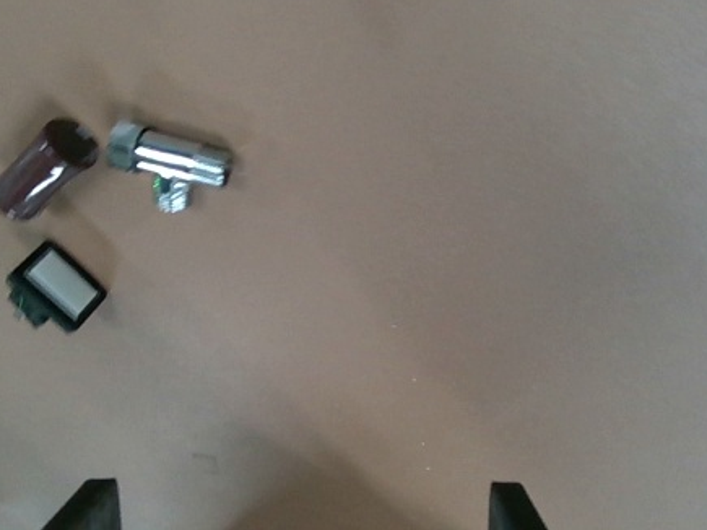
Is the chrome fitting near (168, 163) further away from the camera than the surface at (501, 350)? No
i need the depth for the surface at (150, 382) Depth: 44.0 cm.
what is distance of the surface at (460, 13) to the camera The surface at (460, 13) sits about 25.4 cm away.
